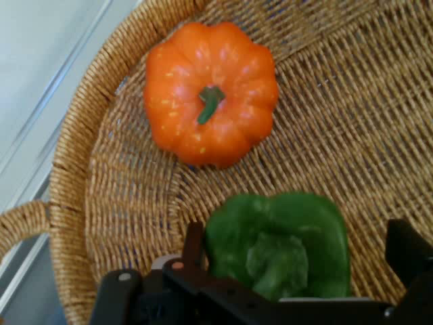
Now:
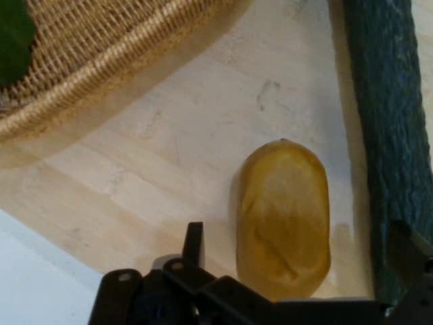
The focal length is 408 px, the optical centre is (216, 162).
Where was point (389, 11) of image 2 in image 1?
out of view
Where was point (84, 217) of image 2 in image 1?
out of view
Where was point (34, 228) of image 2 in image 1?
out of view
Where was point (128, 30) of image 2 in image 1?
out of view
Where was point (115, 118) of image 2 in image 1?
out of view
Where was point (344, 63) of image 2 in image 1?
out of view
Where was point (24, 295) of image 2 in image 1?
out of view
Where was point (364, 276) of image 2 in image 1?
out of view
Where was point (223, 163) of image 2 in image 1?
out of view
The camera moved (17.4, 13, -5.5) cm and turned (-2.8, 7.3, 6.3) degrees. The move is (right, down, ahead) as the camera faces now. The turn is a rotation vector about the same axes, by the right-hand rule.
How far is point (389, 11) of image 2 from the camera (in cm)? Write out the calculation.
In image 1: out of view, so can't triangulate
Depth ≈ 23.7 cm
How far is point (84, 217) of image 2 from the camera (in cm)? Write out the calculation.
In image 1: out of view, so can't triangulate
Depth ≈ 29.6 cm
